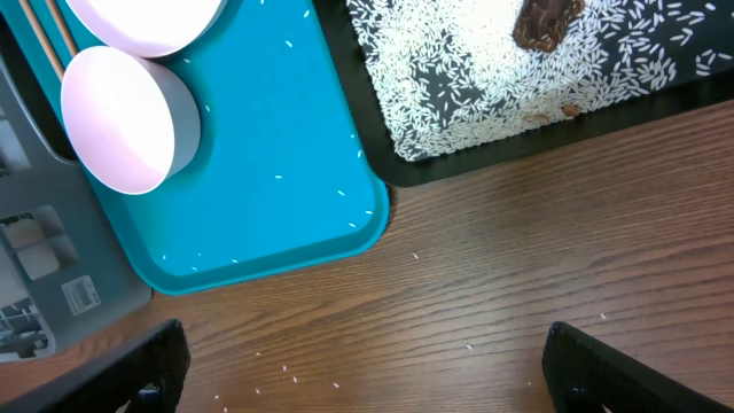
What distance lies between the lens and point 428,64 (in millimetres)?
259

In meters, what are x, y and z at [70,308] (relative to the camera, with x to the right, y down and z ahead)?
(-0.278, 0.098, 0.349)

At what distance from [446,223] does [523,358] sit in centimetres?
13.4

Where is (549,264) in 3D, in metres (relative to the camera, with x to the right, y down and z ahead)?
(0.140, 0.045, 0.279)

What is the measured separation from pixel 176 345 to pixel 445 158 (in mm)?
222

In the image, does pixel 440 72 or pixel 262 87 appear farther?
pixel 262 87

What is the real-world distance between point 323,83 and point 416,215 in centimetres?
12.6

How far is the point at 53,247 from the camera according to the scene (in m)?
0.349

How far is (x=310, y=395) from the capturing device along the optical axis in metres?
0.400

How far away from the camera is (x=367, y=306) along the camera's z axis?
34.2 centimetres

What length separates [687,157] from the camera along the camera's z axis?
0.233 metres

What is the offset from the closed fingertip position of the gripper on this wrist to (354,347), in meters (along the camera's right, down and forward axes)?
(-0.008, 0.103, 0.266)

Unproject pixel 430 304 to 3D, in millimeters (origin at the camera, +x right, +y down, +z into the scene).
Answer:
(58, 86, 321)

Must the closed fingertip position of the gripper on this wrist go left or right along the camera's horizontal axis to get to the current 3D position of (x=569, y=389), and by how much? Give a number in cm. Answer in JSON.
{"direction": "right", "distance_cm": 4.7}

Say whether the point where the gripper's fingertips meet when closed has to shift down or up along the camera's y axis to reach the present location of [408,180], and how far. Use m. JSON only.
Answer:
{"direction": "up", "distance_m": 0.053}

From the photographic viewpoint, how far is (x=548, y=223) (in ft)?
0.887

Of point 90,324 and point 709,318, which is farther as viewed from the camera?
point 90,324

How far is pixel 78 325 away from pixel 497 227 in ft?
1.294

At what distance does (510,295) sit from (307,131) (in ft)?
0.687

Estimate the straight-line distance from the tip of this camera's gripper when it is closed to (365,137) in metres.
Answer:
0.198

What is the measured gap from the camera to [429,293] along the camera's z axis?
31.8cm

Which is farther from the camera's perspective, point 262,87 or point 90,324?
point 90,324

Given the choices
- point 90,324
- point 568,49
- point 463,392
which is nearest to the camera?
point 568,49

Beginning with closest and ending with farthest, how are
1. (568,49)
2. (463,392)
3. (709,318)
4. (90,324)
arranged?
(568,49) → (709,318) → (463,392) → (90,324)

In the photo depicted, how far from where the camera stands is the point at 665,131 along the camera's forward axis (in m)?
0.232

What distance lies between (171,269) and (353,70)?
292 millimetres

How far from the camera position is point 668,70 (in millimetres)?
220
